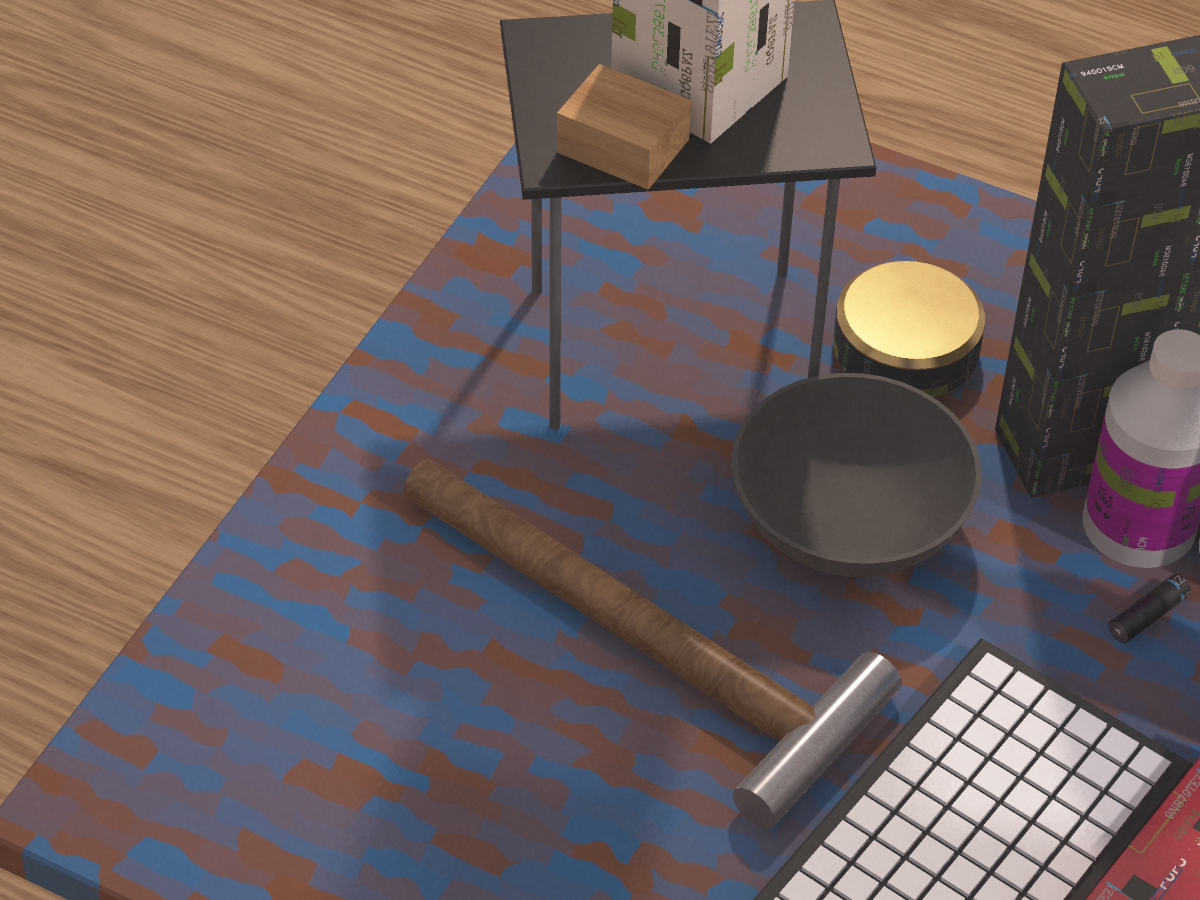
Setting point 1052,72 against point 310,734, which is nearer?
point 310,734

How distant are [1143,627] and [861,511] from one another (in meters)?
0.17

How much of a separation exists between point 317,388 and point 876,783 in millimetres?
1089

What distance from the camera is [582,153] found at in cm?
145.5

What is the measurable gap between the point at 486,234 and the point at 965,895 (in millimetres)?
530

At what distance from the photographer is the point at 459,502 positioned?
153.9 cm

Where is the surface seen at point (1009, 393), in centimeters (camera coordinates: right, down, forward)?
(22.7, -3.1, 157.4)

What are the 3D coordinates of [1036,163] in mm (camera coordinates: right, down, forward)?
(403, -265, 2623)

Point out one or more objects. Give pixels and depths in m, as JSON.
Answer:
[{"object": "battery", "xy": [1149, 608], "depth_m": 1.511}, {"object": "bowl", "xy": [855, 473], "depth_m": 1.582}]

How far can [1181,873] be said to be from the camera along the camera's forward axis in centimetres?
137.4

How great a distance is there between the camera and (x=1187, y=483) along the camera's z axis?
1496 mm

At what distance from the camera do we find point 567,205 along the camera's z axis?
1.72 metres

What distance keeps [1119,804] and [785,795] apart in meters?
0.17

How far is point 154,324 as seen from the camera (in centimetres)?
247.4

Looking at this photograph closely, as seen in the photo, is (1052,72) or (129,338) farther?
(1052,72)

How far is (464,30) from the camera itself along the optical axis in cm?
273.3

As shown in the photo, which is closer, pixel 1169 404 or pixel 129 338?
pixel 1169 404

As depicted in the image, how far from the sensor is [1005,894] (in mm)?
1391
